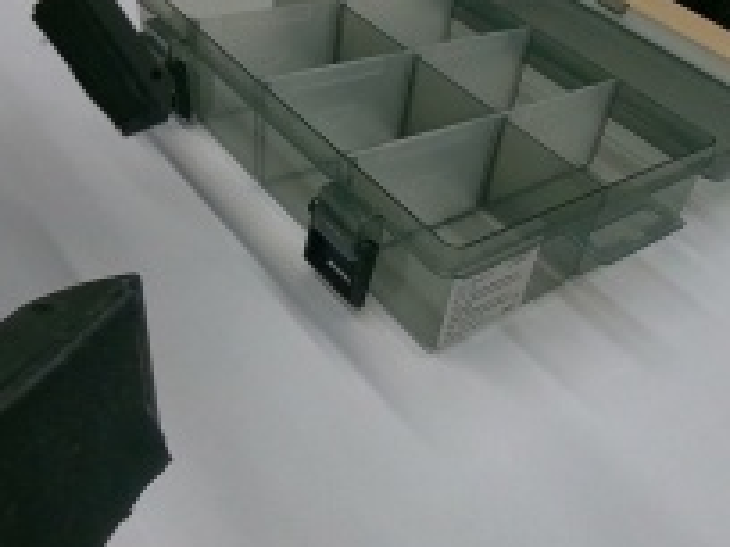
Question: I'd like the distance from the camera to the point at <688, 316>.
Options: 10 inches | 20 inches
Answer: 10 inches

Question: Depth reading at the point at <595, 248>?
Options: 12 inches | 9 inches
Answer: 9 inches

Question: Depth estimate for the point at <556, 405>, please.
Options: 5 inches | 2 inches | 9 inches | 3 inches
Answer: 9 inches

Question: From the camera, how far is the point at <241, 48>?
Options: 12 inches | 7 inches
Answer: 12 inches

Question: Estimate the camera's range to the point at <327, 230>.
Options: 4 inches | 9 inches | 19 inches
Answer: 9 inches

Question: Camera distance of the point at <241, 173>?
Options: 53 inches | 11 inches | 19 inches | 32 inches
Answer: 11 inches

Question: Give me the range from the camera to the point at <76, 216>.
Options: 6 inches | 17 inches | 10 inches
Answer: 10 inches

